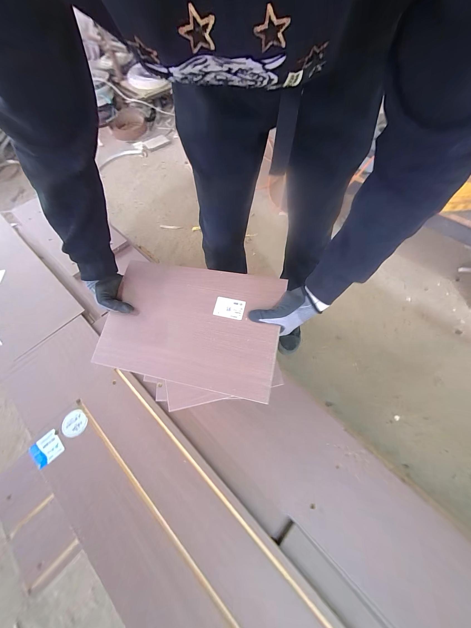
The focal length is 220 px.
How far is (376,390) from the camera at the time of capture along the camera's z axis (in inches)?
34.88

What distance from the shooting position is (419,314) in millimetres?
1041

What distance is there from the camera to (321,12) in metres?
0.195

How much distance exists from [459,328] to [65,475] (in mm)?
1499

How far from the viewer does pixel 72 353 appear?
64.8 cm

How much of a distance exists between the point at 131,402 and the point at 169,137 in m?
2.165

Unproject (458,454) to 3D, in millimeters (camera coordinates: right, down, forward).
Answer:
(764, 479, 760)

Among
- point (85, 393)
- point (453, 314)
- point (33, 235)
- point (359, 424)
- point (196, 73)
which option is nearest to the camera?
point (196, 73)

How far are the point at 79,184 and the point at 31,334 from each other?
0.628m

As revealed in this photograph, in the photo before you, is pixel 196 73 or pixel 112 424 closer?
pixel 196 73

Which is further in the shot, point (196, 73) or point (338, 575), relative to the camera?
point (338, 575)

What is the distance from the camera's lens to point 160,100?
2.007 metres

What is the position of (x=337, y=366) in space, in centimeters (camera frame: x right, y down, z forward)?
(43.2, 22.1, 93.9)

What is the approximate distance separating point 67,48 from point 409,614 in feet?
3.317

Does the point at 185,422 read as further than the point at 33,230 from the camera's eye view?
No

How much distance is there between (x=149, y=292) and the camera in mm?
504

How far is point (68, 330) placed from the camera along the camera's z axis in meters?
0.684

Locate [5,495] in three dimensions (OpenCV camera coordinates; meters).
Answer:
(-0.526, 0.415, 0.508)

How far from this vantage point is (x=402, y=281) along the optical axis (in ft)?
3.598

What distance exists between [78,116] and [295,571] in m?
0.855

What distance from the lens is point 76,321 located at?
2.284ft

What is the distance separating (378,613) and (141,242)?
1.522 m

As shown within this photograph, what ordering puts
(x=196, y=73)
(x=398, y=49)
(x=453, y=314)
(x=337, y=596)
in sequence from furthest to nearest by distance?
(x=453, y=314), (x=337, y=596), (x=196, y=73), (x=398, y=49)
